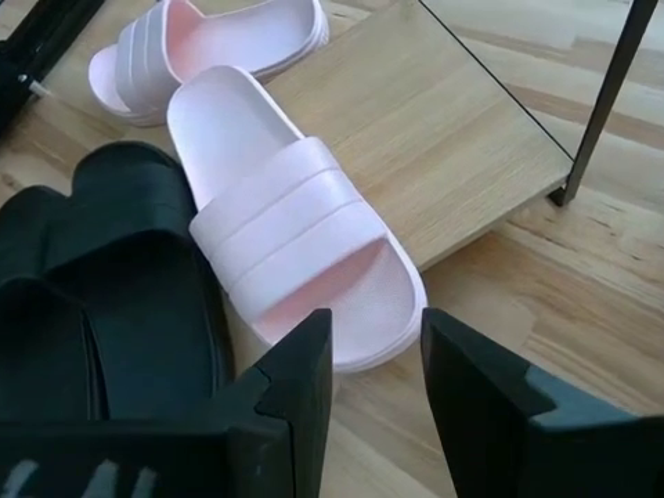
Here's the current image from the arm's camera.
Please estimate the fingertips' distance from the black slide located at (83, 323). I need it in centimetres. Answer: 25.9 centimetres
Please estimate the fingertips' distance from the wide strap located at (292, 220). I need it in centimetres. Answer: 14.1 centimetres
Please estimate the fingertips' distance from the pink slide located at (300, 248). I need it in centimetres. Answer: 13.5 centimetres
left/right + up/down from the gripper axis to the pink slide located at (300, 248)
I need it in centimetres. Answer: left: 3.1 centimetres / down: 2.8 centimetres
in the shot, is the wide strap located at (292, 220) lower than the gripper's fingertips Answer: no
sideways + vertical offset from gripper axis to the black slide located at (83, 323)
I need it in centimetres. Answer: left: 18.0 centimetres / down: 9.3 centimetres
